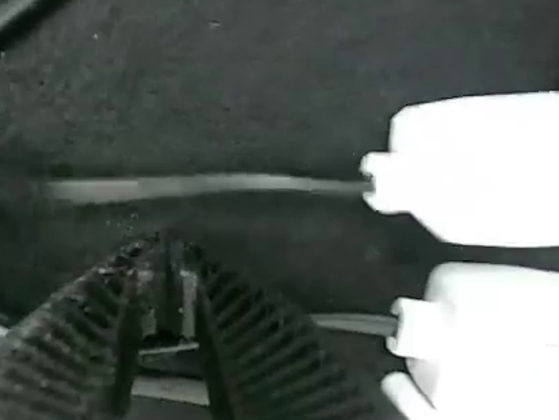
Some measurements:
Which would the camera see as farther away: the spot at pixel (270,48) or the spot at pixel (398,259)?
Options: the spot at pixel (270,48) | the spot at pixel (398,259)
the spot at pixel (398,259)
Estimate depth: the spot at pixel (399,30).
Options: 203 mm | 70 mm | 119 mm
119 mm
Measure the spot at pixel (425,30) to the spot at pixel (497,64), straight line.
17 mm
Need depth of the spot at pixel (425,30) from the camera.
Options: 120 mm | 75 mm | 47 mm
120 mm
Estimate depth: the spot at pixel (329,161).
Options: 35 mm | 67 mm | 127 mm | 18 mm
127 mm
need distance the spot at pixel (332,281) to the spot at pixel (398,259)
15 mm
What's the distance to the spot at pixel (497,64) from the camera position?
Options: 197 mm | 126 mm
126 mm
In this picture, how far from the camera is the spot at pixel (332,281)?
Options: 138 mm | 203 mm | 298 mm
138 mm
